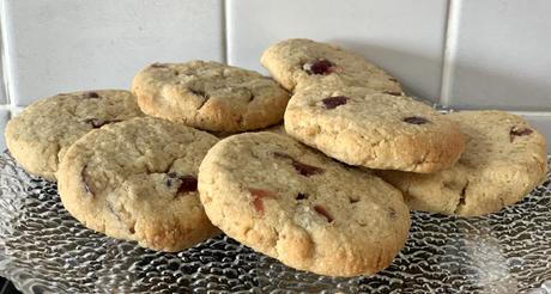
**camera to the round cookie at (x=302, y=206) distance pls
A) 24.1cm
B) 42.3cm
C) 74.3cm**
B

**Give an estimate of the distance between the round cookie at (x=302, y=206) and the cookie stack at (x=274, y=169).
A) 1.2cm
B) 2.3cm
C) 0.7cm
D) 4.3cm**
B

